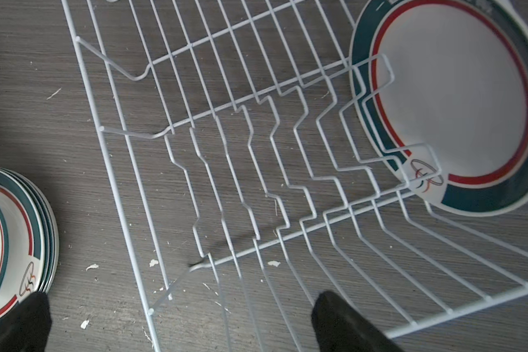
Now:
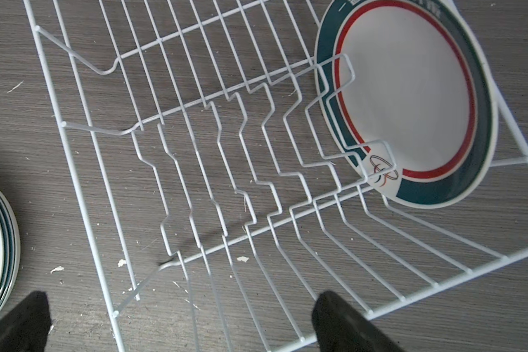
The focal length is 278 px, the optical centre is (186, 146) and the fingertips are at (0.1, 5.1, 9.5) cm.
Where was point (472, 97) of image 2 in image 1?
out of view
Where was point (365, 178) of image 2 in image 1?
[406, 183]
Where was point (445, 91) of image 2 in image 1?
[499, 92]
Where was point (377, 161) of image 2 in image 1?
[419, 165]
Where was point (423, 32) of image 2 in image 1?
[472, 30]
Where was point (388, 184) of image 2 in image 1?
[431, 190]
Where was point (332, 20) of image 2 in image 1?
[368, 20]
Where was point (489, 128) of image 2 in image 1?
out of view
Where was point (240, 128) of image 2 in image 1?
[271, 131]
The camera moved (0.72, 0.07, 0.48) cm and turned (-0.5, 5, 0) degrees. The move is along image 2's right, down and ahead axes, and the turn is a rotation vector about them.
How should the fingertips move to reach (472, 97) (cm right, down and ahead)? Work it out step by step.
In image 1: out of view, so can't triangulate
Estimated depth: about 16.9 cm
Right of the camera: about 17.5 cm
Down from the camera: about -2.8 cm
Offset = (right, down, depth) - fingertips = (17.5, -2.8, 16.9) - (0.1, 5.1, 9.5) = (17.4, -7.9, 7.4) cm
Between the fingers? no
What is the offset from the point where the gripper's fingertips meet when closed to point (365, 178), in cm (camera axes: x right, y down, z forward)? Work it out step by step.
In image 1: (406, 183)
Lens distortion: small
With the camera's turn undone = (406, 183) rotated by (0.5, -5, 0) degrees = (369, 178)
Shift in x = 369 - 365 = 4 px, too small to triangulate
Estimated depth: about 24.8 cm
Right of the camera: about 16.0 cm
Down from the camera: about 2.7 cm
Offset = (right, down, depth) - fingertips = (16.0, 2.7, 24.8) - (0.1, 5.1, 9.5) = (15.9, -2.4, 15.3) cm
Between the fingers? no
